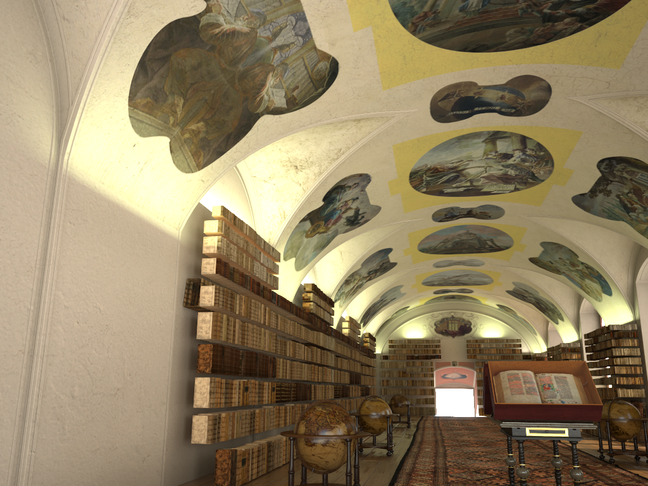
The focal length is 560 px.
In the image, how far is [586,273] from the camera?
21.2 meters

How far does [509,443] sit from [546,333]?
1133 inches

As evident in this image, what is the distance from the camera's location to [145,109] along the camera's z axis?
24.8 ft

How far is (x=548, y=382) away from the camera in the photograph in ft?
23.4

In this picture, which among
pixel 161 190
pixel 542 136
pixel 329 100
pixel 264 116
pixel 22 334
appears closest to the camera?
pixel 22 334

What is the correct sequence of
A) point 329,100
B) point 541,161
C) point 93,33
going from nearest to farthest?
point 93,33 → point 329,100 → point 541,161

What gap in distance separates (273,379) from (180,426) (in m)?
5.46

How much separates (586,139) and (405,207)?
6.15 metres

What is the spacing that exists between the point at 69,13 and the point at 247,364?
22.8ft

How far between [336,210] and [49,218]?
9761 millimetres

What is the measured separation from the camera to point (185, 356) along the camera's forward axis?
9812mm

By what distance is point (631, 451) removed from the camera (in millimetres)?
13058

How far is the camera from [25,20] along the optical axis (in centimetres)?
617

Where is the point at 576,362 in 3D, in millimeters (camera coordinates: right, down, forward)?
(3322, 1423, 7391)

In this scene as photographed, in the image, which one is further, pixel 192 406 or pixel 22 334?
pixel 192 406

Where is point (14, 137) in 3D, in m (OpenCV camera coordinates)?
(-3.27, -1.23, 5.94)

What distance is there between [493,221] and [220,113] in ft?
44.2

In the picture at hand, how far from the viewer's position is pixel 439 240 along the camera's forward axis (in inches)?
885

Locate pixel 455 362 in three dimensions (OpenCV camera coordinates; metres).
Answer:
(8.70, 7.17, 37.01)

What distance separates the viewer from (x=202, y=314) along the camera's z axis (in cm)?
967

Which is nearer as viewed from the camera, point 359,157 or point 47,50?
point 47,50

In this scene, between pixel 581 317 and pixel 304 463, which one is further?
pixel 581 317

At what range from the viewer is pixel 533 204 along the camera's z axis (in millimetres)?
17547
